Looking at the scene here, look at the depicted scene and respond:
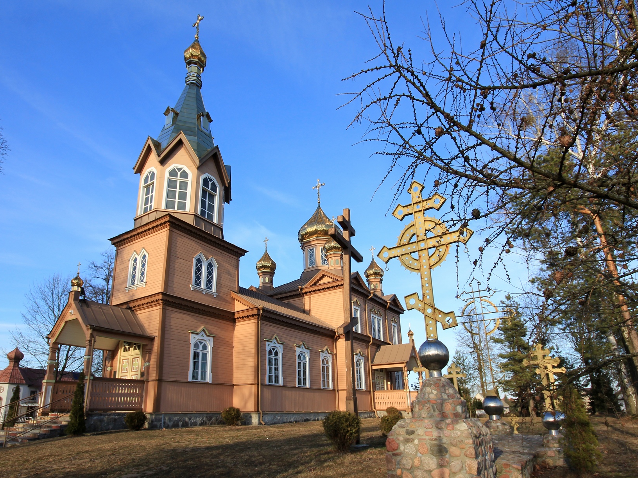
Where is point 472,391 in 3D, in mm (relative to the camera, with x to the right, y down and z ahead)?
(13324, 13319, 38516)

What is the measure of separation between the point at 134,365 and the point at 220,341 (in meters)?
3.49

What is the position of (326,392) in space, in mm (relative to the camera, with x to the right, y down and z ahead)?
(383, 7993, 23006)

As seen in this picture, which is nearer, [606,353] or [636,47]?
[636,47]

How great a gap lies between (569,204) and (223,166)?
19.2 meters

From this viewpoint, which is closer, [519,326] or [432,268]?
[519,326]

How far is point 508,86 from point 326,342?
73.5 ft

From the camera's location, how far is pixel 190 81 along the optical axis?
2341cm

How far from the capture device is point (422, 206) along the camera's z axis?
264 inches

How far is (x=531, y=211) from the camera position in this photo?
289 cm

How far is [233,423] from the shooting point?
16.9m

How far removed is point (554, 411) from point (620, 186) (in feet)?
23.1

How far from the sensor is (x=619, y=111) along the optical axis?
10.7 feet

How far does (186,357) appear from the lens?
17.0 m

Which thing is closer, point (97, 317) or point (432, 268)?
point (432, 268)

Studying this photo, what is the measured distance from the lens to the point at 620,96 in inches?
113

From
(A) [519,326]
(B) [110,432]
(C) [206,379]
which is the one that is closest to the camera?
(A) [519,326]

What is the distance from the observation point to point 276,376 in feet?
64.8

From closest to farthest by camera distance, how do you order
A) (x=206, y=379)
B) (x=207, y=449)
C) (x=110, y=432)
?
(x=207, y=449)
(x=110, y=432)
(x=206, y=379)

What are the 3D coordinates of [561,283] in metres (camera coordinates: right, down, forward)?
(1.73, 0.32, 3.15)

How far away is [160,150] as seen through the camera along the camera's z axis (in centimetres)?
2016

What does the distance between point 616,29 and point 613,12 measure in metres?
0.24

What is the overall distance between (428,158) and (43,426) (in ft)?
48.6
